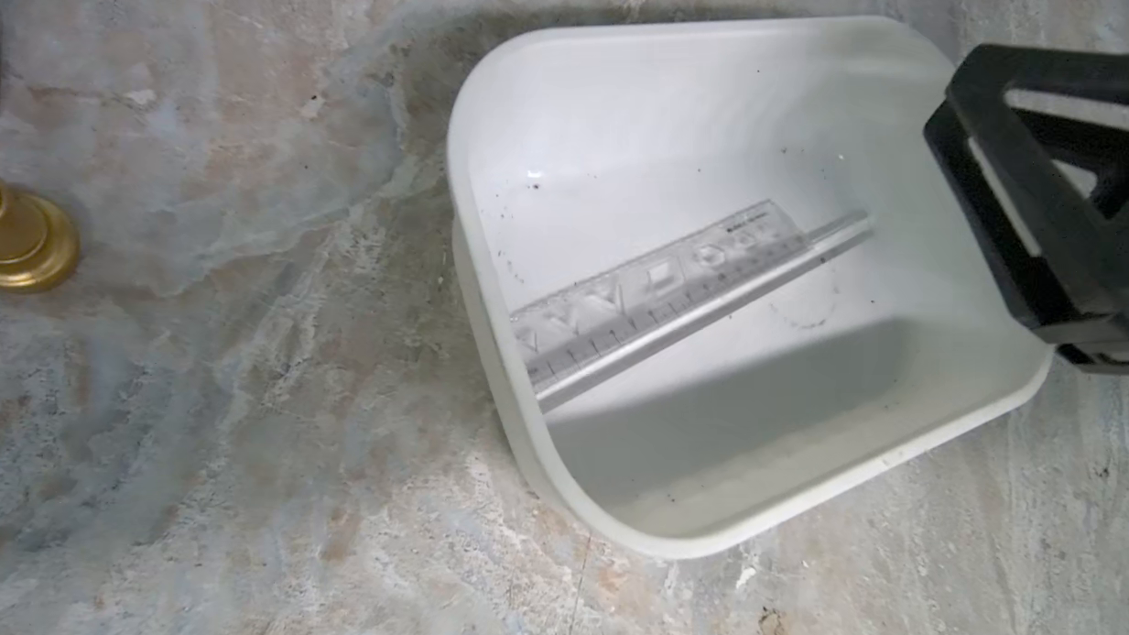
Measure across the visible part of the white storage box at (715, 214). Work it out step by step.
Physical span ≈ 16.6 cm
Edge pixels: (650, 25), (816, 503)
Apparent span = √((816 - 650)² + (503 - 25)²) = 506 px
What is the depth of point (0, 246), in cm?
17.0
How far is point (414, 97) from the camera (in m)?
0.248
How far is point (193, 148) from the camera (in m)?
0.214
